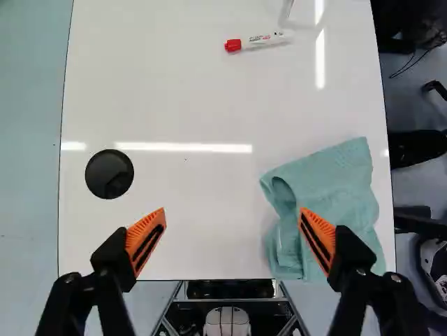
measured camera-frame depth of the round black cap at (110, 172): 30.3 centimetres.
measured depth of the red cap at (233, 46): 29.8 centimetres.
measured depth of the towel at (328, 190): 25.4 centimetres.
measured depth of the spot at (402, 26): 98.0 centimetres.
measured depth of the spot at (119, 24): 31.6 centimetres.
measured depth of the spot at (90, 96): 31.1 centimetres.
